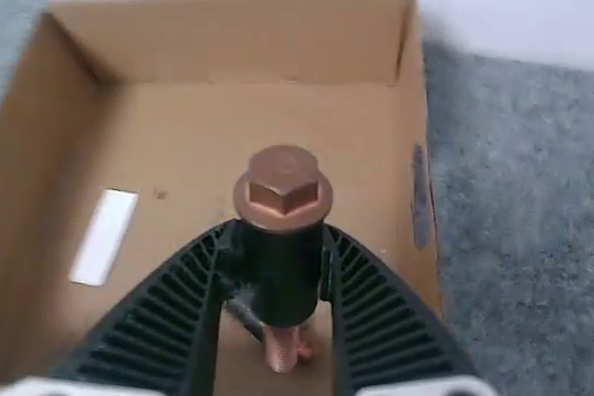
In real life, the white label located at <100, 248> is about 5.1 cm long.
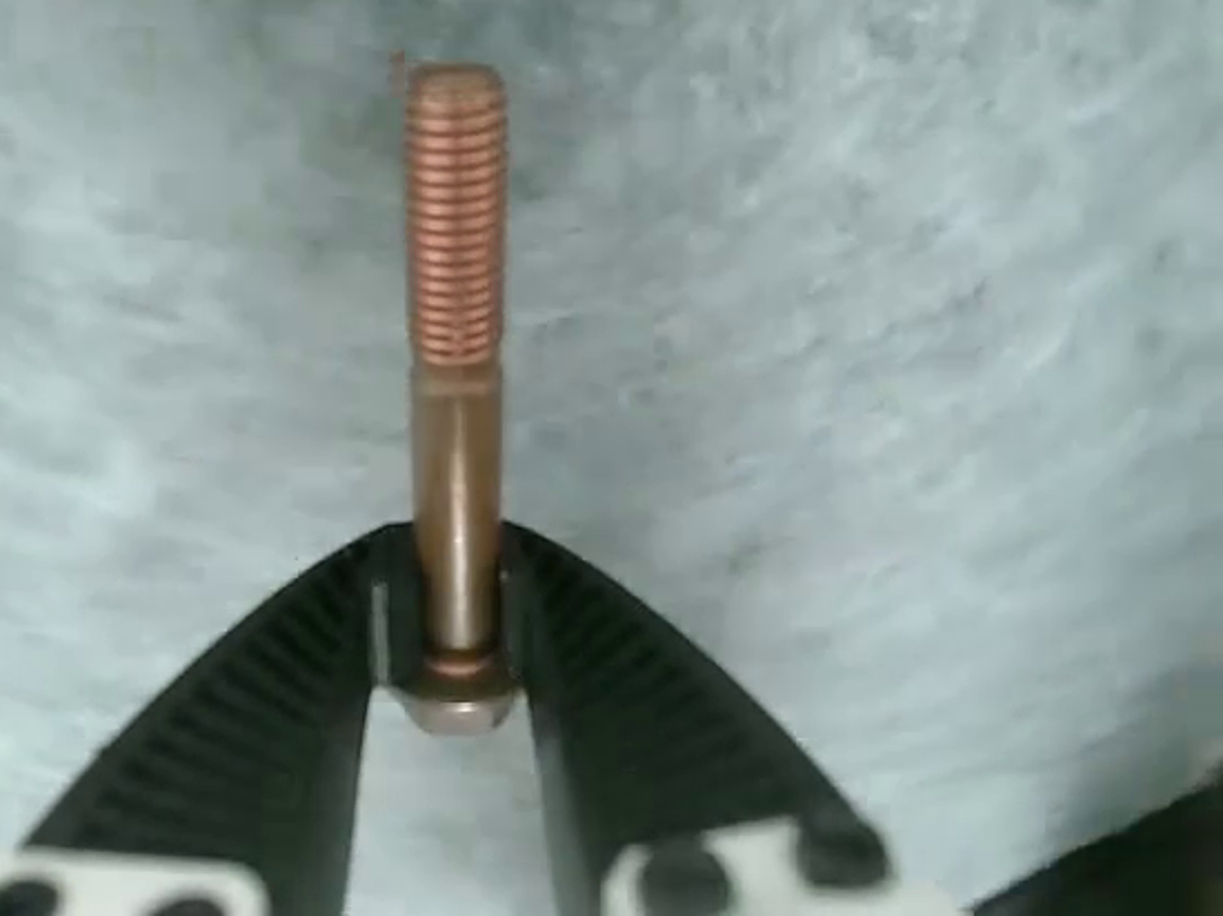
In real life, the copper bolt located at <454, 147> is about 7.1 cm long.
